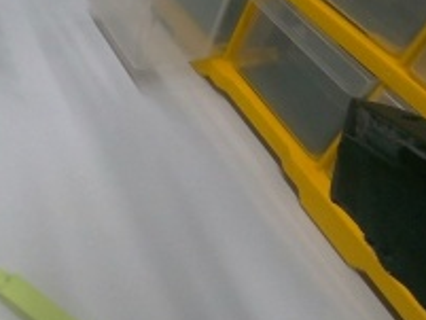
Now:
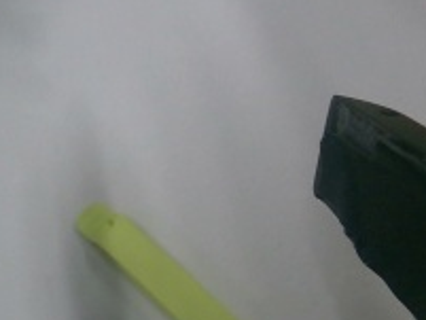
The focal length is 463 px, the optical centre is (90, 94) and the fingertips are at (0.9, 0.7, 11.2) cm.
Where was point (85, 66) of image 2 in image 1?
out of view
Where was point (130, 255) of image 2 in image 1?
[21, 297]
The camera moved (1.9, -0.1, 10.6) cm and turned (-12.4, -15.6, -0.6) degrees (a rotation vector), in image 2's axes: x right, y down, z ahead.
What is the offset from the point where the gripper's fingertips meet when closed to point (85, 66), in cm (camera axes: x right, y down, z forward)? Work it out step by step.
In image 1: out of view, so can't triangulate
Depth by eye ≈ 21.0 cm
Right of the camera = (x − centre x) × depth ÷ focal length = (85 − 90) × 21.0 ÷ 463 = -0.2 cm
Down from the camera = (y − centre y) × depth ÷ focal length = (66 − 94) × 21.0 ÷ 463 = -1.3 cm
Offset = (right, down, depth) − fingertips = (-0.2, -1.3, 21.0) − (0.9, 0.7, 11.2) = (-1.1, -2.0, 9.8) cm
Between the fingers? no
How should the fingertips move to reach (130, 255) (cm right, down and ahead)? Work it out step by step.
In image 1: (21, 297)
Lens distortion: small
With the camera's turn undone = (21, 297) rotated by (12.4, 15.6, 0.6) degrees = (147, 185)
Shift in y = 185 − 255 = -70 px
Pixels from centre = 185 − 94 = 91 px
Depth = (focal length × move down − pixels from centre × move ahead) ÷ shift = (463 × (-0.1) − 91 × 10.6) ÷ (-70) = (-46.3 − 964.6) ÷ (-70) = -1010.9 ÷ (-70) = 14.4 cm
Right of the camera = (x − centre x) × depth ÷ focal length = (130 − 90) × 14.4 ÷ 463 = 1.2 cm
Down from the camera = (y − centre y) × depth ÷ focal length = (255 − 94) × 14.4 ÷ 463 = 5.0 cm
Offset = (right, down, depth) − fingertips = (1.2, 5.0, 14.4) − (0.9, 0.7, 11.2) = (0.3, 4.3, 3.2) cm
Between the fingers? no
